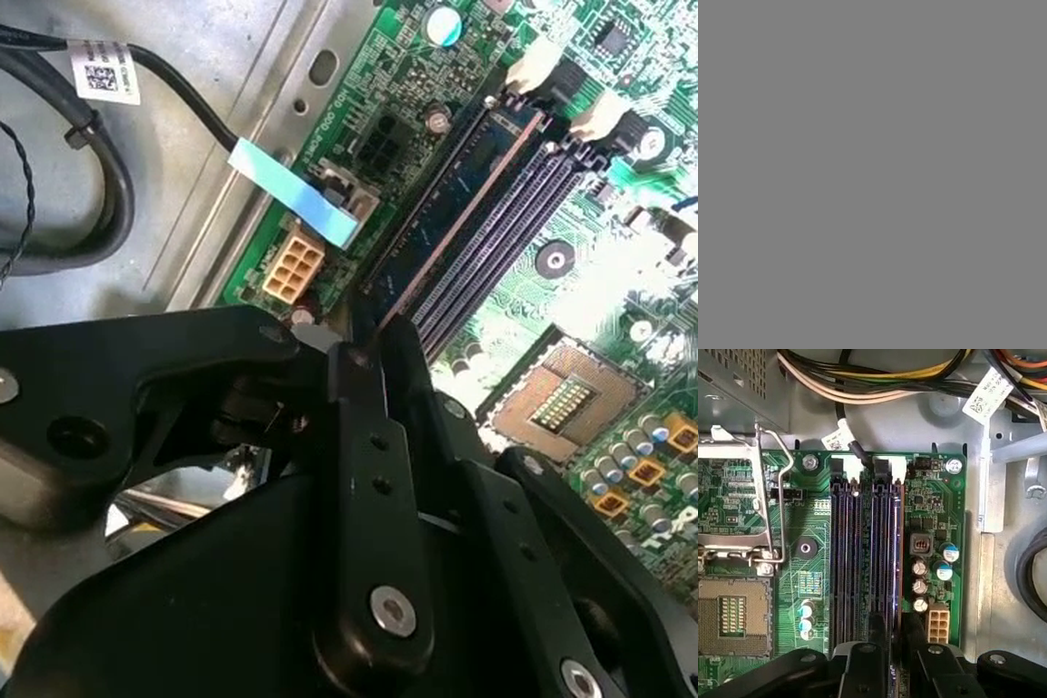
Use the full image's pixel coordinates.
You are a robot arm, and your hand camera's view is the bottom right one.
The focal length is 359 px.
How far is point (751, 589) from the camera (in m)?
0.183
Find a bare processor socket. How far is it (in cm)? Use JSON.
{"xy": [732, 614], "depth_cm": 18.4}
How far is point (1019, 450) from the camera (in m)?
0.148
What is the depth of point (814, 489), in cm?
18.1
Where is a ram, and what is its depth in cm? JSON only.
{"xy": [898, 562], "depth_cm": 16.3}
